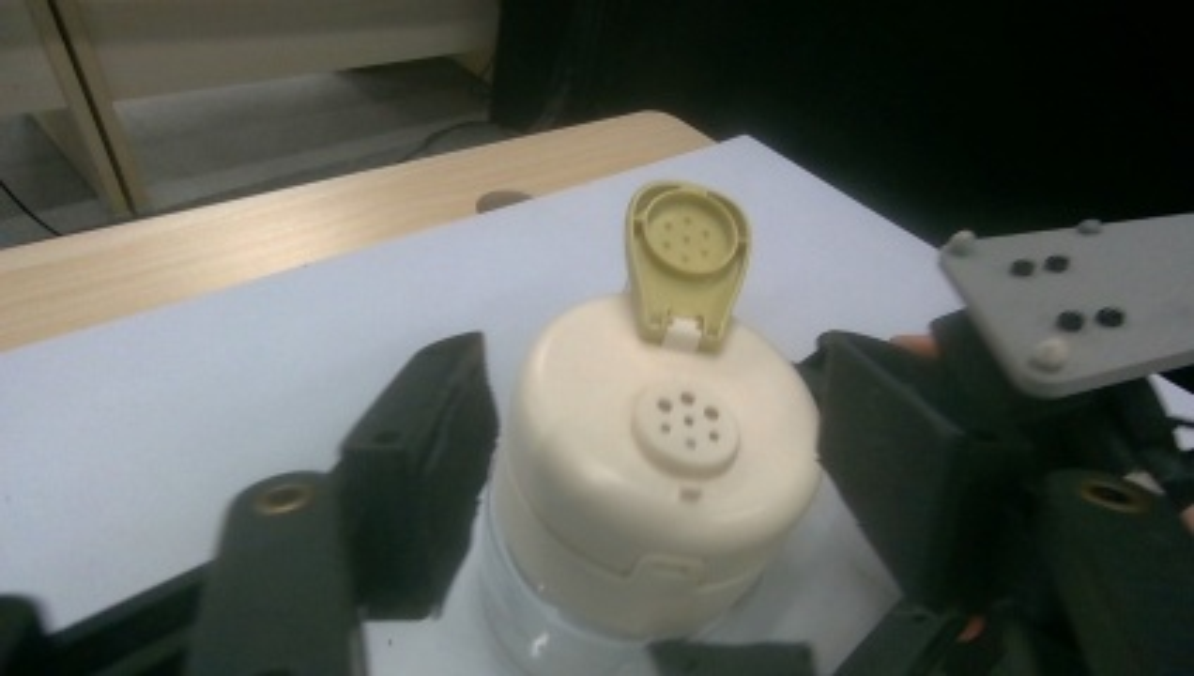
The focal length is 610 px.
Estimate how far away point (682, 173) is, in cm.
47.5
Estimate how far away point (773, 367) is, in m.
0.159
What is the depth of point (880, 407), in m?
0.085
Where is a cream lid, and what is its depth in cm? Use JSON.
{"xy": [654, 435], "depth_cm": 13.0}
